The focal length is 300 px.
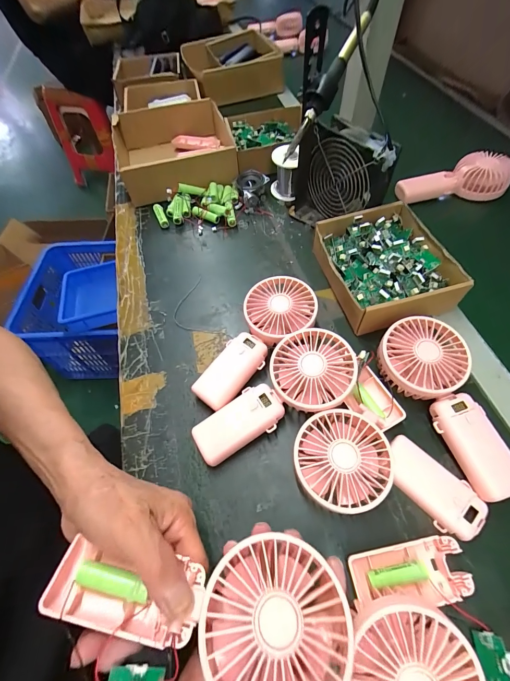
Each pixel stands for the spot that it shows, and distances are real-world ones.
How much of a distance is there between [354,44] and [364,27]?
0.02m

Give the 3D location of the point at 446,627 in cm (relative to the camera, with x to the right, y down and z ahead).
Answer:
(12.9, 19.4, 20.6)

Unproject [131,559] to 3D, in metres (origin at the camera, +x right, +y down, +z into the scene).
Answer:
(-0.077, 0.136, 0.189)

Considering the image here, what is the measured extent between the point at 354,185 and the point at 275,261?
14.9 centimetres

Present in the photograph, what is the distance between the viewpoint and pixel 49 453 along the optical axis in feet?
0.79

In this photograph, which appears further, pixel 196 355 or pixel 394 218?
pixel 394 218

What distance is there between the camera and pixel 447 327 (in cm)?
33.3

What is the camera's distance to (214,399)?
1.121ft

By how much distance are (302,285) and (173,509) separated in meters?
0.27

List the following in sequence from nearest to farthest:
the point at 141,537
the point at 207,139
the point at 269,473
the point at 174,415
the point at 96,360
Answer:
the point at 141,537, the point at 269,473, the point at 174,415, the point at 207,139, the point at 96,360

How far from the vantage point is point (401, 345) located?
32.8 centimetres

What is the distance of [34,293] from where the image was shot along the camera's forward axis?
1.00 m

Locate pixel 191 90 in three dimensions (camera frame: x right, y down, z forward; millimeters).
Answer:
(-143, -558, 682)

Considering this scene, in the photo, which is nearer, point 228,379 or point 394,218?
point 228,379

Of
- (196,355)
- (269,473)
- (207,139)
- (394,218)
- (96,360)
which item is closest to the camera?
(269,473)

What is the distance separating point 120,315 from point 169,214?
20.6 centimetres

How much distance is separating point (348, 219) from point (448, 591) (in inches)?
16.39

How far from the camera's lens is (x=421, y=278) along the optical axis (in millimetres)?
367

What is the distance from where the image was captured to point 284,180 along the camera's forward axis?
1.699 feet

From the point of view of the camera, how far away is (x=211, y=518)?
11.67 inches

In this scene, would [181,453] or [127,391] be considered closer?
[181,453]

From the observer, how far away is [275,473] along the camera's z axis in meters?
0.31

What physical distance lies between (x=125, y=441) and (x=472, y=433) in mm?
356
